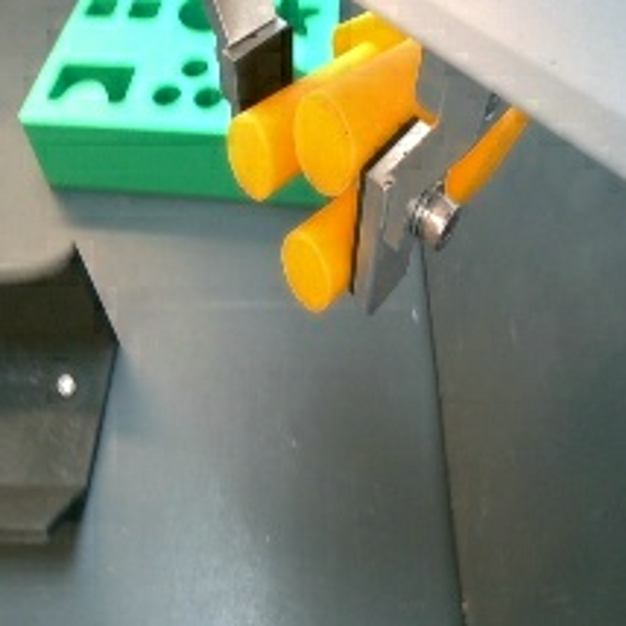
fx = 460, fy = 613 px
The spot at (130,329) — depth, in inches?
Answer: 12.0 inches
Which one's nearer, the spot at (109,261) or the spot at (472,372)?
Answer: the spot at (472,372)
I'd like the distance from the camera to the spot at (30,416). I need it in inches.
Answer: 10.5 inches
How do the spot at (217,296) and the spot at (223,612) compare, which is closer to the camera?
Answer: the spot at (223,612)
